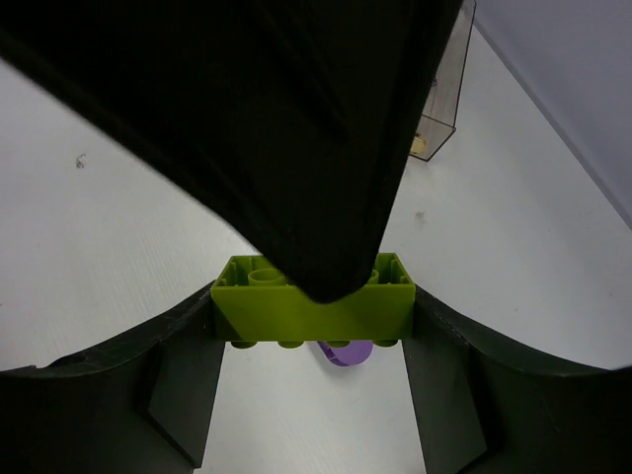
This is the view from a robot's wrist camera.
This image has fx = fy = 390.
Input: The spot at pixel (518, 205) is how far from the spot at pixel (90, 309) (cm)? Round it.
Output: 47 cm
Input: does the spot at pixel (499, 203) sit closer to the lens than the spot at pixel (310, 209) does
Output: no
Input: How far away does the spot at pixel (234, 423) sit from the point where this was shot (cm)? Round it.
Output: 32 cm
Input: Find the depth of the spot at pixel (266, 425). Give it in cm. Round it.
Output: 33 cm
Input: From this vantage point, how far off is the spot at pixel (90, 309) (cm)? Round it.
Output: 33 cm
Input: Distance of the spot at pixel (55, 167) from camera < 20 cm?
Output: no
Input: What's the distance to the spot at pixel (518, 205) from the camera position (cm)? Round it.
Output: 46 cm
